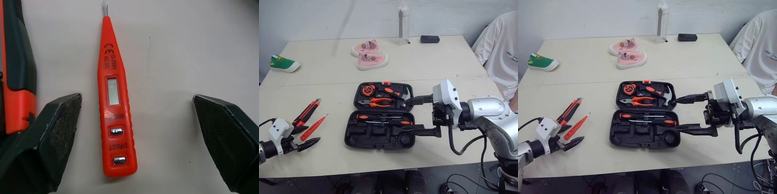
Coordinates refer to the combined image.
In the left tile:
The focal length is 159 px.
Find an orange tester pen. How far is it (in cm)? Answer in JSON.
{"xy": [115, 113], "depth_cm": 8.8}
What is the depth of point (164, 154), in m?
0.093
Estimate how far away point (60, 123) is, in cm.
6.7
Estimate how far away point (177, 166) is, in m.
0.090
